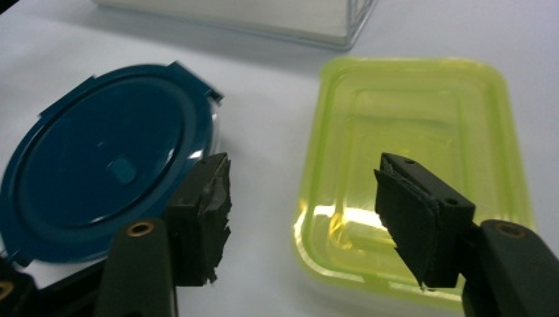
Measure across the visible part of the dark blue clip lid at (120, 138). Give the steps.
Physical size ≈ 15.8 cm
Endpoints: (21, 264), (179, 64)
Size in the image = √((179 − 21)² + (264 − 64)²) = 255 px
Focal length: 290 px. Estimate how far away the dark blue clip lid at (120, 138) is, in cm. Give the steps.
Depth = focal length × physical size / size in the image = 290 × 15.8 / 255 = 18.0 cm
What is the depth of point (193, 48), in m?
0.335
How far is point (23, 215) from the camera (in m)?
0.180
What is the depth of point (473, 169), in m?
0.203
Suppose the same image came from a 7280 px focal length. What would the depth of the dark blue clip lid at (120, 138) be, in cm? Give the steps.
Depth = focal length × physical size / size in the image = 7280 × 15.8 / 255 = 451.1 cm
